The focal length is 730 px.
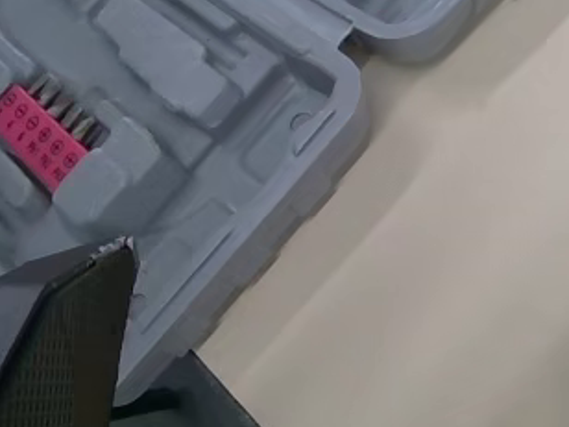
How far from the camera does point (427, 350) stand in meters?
0.179

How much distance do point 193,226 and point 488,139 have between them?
8.5 centimetres

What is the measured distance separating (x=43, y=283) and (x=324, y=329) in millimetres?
119

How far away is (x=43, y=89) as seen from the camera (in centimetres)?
24.5

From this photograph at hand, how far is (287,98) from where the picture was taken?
20.8 centimetres

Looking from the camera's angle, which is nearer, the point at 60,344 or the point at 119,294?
the point at 60,344

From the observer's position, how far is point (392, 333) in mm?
183

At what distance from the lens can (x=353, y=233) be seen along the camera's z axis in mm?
197

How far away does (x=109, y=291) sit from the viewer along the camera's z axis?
3.72 inches

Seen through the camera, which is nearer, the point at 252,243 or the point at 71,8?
the point at 252,243

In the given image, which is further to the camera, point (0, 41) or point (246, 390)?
point (0, 41)

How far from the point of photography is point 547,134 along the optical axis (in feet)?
0.613

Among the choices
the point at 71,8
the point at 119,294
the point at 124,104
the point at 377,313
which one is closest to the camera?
the point at 119,294

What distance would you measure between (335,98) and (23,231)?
4.15 inches

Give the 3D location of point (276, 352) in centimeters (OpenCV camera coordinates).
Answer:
(-0.2, 3.6, 19.3)

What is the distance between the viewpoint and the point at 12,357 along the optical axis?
2.68 inches

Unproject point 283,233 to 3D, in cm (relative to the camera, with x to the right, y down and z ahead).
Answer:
(0.0, 0.5, 20.4)

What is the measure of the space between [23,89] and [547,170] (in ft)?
0.550

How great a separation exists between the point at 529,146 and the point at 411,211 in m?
0.035

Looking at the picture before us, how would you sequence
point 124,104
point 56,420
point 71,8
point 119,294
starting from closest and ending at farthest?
point 56,420
point 119,294
point 124,104
point 71,8

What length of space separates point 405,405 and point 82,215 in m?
0.105

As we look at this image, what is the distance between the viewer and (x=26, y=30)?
0.870 ft

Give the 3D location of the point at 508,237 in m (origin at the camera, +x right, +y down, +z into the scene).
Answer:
(0.057, 0.006, 0.181)
